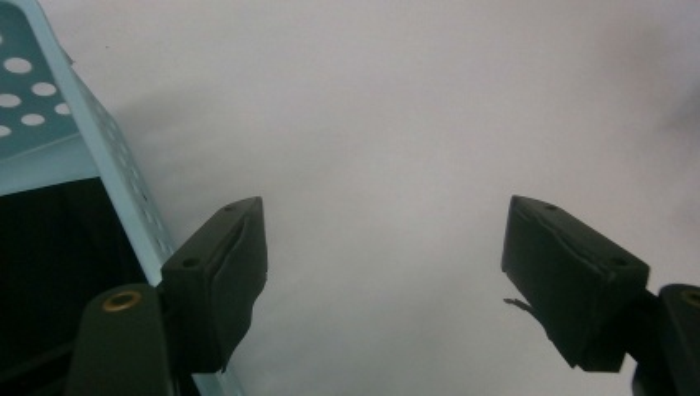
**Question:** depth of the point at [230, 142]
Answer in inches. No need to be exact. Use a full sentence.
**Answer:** The distance between the lens and the point at [230, 142] is 9 inches.

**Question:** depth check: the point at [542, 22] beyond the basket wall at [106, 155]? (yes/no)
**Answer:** Yes.

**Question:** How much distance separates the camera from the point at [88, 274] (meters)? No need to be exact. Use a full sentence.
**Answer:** The camera sees the point at [88, 274] at a depth of 0.18 meters.

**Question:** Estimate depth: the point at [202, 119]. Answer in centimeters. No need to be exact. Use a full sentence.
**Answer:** Relative to the camera, the point at [202, 119] sits at a depth of 22 centimeters.

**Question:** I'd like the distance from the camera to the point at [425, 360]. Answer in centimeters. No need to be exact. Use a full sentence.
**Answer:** From the lens, the point at [425, 360] is about 20 centimeters away.

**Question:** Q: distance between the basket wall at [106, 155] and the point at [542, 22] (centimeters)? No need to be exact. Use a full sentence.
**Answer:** The segment joining the basket wall at [106, 155] and the point at [542, 22] has a length of 33 centimeters.

